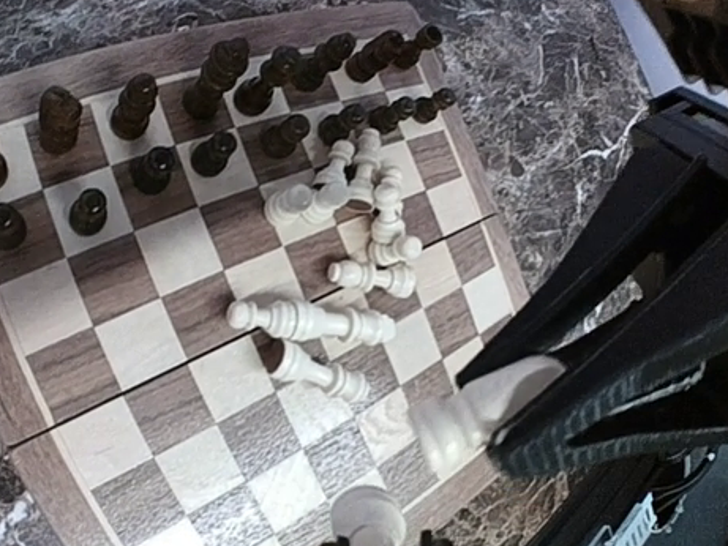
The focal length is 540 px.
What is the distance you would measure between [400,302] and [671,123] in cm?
17.1

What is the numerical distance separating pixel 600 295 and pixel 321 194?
14.2cm

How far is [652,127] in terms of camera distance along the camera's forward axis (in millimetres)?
129

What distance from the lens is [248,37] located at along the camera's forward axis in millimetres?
248

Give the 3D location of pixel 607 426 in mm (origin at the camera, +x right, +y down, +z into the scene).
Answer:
(56, 35, 113)

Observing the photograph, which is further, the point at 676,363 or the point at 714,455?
the point at 714,455

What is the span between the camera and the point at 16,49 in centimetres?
20.7

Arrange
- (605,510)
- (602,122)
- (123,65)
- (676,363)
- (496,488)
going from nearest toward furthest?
1. (676,363)
2. (123,65)
3. (496,488)
4. (605,510)
5. (602,122)

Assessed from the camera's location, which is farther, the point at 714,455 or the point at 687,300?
the point at 714,455

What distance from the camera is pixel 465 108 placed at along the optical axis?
1.169 ft

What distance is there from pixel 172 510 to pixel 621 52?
0.570 metres

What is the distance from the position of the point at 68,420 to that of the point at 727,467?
69.1 cm

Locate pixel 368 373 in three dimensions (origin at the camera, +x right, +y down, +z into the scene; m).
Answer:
(0.002, 0.049, 0.261)

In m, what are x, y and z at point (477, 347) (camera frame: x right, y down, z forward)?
(0.064, 0.042, 0.301)

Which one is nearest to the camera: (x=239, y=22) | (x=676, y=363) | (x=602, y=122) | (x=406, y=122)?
(x=676, y=363)

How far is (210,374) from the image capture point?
220 mm

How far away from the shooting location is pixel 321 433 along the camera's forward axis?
24.4cm

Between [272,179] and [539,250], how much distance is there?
216 millimetres

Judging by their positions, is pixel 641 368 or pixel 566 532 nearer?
pixel 641 368

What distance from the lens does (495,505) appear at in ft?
1.080

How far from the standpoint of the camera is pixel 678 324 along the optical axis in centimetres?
9.4

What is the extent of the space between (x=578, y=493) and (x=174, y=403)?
1.049ft

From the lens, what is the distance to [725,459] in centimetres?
53.5
